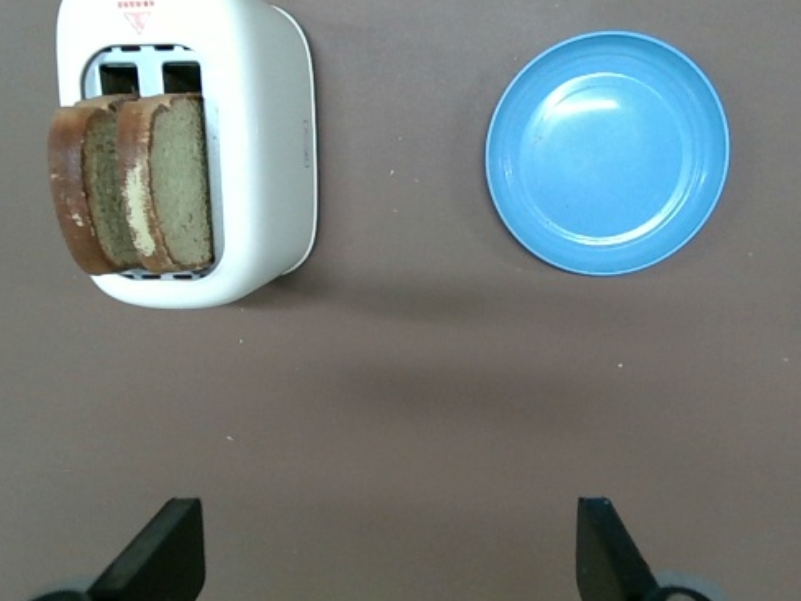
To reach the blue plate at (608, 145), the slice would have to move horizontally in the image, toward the right.
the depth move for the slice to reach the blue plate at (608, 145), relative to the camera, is farther
